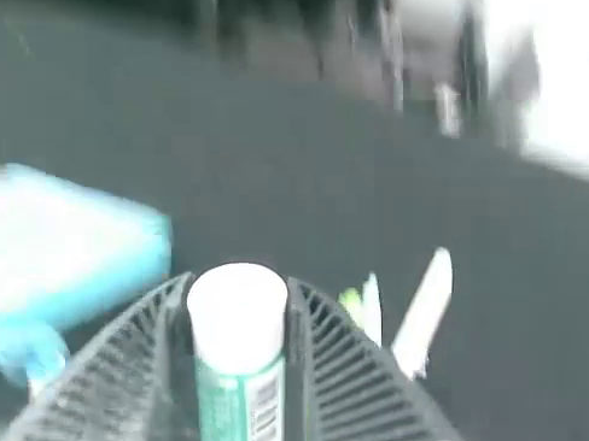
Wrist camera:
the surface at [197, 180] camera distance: 426 millimeters
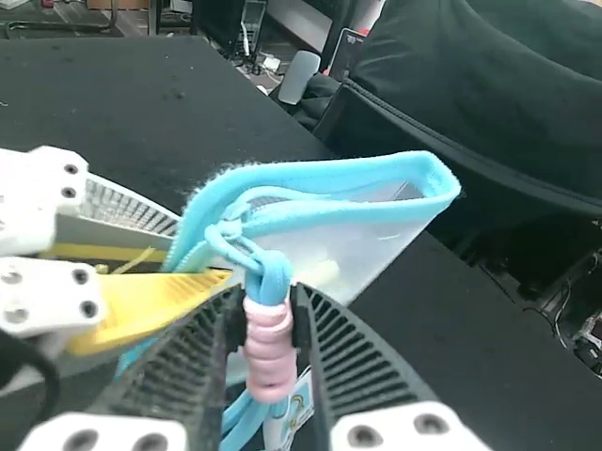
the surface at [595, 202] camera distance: 565 millimeters
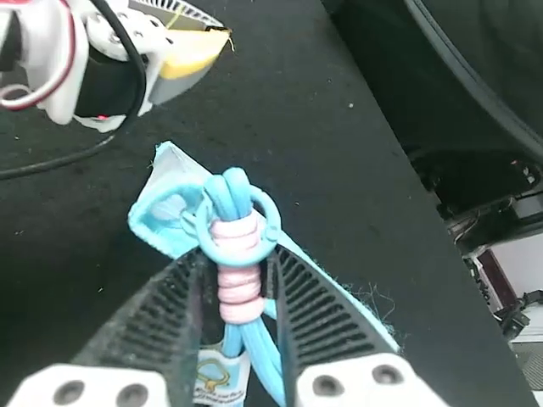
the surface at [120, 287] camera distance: 280 millimeters
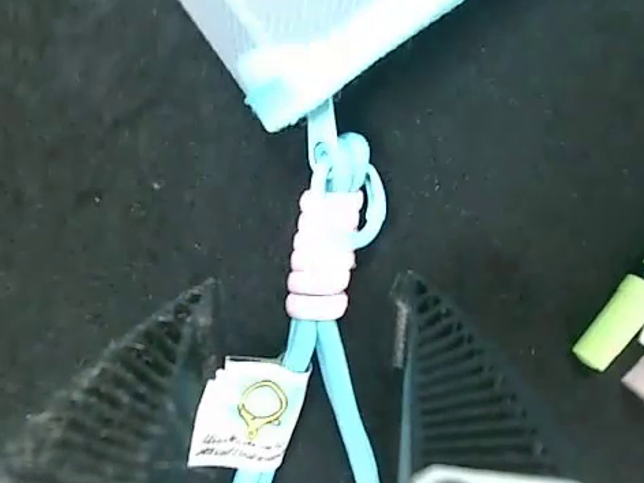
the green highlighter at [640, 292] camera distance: 173 millimeters
